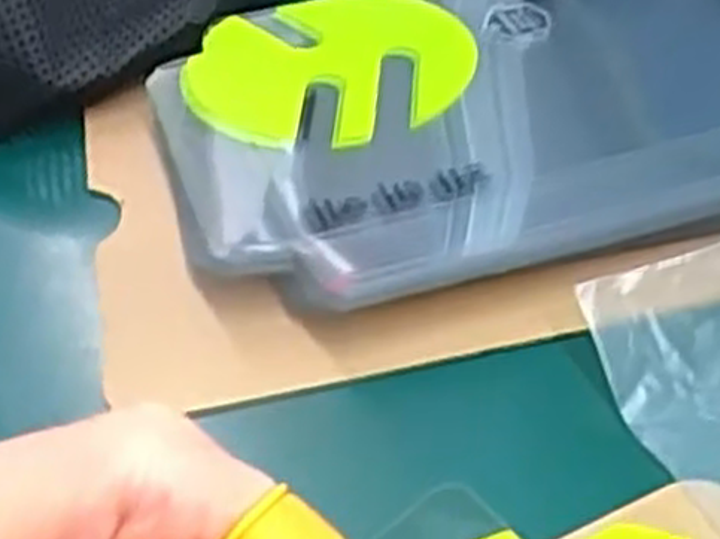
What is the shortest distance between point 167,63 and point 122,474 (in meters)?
0.23

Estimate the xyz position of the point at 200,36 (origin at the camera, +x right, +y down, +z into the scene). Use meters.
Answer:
(-0.057, -0.084, 0.429)

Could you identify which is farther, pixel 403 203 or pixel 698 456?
pixel 403 203

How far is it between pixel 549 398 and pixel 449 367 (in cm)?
2.9

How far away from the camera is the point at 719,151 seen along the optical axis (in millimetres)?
348

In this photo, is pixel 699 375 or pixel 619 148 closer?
pixel 699 375

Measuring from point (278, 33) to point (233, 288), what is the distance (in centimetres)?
12.6

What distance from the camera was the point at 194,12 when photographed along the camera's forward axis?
43.7 centimetres

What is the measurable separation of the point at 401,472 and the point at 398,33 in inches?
6.41

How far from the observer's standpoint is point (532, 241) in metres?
0.33

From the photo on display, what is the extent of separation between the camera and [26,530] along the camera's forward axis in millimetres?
209

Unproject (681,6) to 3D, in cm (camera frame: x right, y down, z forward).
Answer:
(11.8, -9.7, 42.9)

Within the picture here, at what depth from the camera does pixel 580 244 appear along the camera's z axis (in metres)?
0.33

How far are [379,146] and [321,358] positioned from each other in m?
0.08

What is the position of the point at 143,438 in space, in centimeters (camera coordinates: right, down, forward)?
(-4.0, 3.1, 21.9)

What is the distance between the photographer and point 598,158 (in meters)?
0.35

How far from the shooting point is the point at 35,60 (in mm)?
426

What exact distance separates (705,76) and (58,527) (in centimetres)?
26.8

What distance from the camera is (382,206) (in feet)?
1.13

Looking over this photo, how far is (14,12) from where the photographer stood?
0.43 m

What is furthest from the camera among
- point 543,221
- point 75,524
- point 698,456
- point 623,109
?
point 623,109

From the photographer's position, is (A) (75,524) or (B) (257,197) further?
(B) (257,197)

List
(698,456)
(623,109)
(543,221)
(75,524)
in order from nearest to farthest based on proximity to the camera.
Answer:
(75,524) → (698,456) → (543,221) → (623,109)
